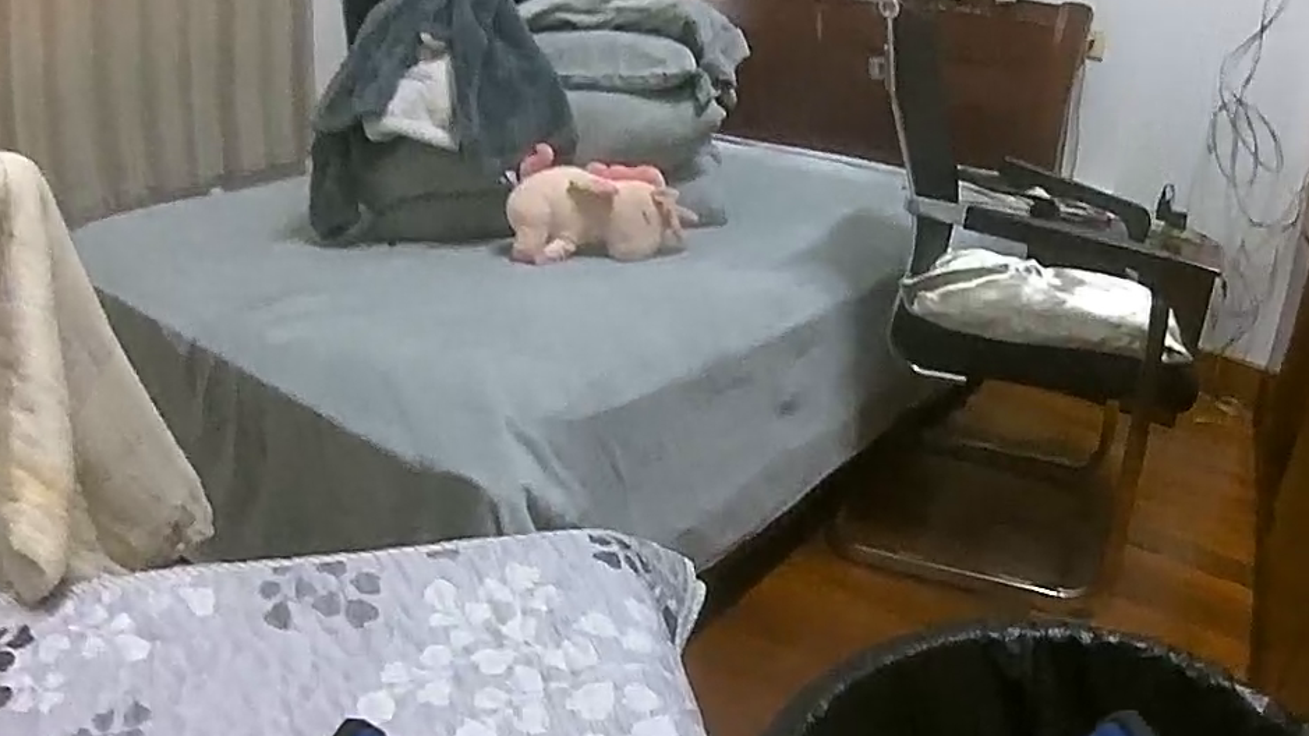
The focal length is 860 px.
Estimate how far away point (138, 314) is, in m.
1.170
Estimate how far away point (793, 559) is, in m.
1.455
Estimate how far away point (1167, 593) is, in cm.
142.2
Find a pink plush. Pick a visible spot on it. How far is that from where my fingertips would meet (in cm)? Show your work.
Where the fingertips would meet: pixel (735, 700), depth ≈ 13.1 cm
Pink plush: pixel (563, 209), depth ≈ 132.3 cm
Forward = object depth − fingertip depth = 132.3 − 13.1 = 119.2 cm
Right of the fingertips ≈ -28.1 cm
Down from the fingertips ≈ -47.0 cm
Straight-line distance = √(forward² + right² + down²) = √(119.2² + (-28.1)² + (-47.0)²) = 131.2 cm
